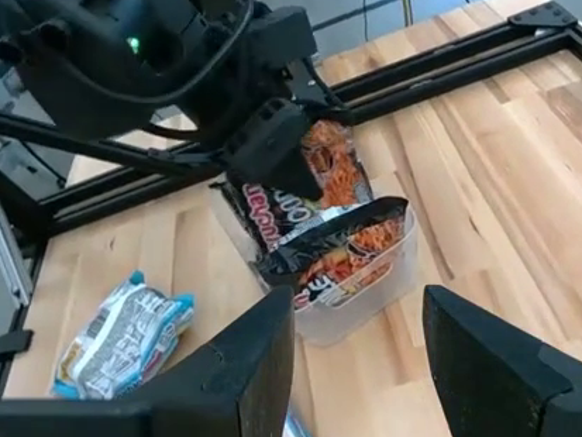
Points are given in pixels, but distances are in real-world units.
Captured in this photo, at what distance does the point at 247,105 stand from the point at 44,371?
38.2cm

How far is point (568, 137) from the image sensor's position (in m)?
0.446

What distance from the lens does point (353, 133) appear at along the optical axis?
0.563 meters

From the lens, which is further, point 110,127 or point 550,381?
point 110,127

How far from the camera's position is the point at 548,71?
516mm

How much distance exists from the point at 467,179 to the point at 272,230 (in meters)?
0.227

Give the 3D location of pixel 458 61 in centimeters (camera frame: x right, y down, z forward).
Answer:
(21.5, -20.1, 57.2)

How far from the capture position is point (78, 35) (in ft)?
0.727

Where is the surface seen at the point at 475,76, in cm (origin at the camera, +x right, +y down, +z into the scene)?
(22.6, -17.3, 54.4)

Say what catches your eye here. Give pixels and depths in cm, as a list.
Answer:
- tub [353,299]: 36.3 cm
- dark red-brown packets [327,158]: 35.8 cm

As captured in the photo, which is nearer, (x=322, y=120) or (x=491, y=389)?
(x=491, y=389)

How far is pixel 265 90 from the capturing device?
0.305m

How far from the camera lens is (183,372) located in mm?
66

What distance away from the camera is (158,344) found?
1.406 ft

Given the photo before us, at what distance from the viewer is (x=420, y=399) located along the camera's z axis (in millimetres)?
342

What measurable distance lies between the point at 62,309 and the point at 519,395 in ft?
1.884

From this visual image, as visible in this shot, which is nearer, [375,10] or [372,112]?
[372,112]

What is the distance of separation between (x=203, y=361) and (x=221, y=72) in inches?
9.77
